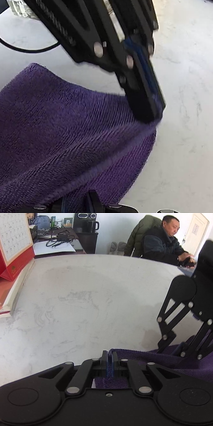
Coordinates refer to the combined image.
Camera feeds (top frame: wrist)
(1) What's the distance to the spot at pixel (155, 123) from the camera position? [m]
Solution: Estimated at 0.179 m.
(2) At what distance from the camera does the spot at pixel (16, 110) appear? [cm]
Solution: About 20.4 cm.
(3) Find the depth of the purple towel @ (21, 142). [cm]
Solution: Its depth is about 18.4 cm.
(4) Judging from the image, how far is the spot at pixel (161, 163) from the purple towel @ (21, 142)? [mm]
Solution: ~116 mm
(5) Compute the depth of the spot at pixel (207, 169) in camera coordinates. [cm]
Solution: About 18.5 cm.
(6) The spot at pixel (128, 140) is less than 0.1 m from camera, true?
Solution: nope
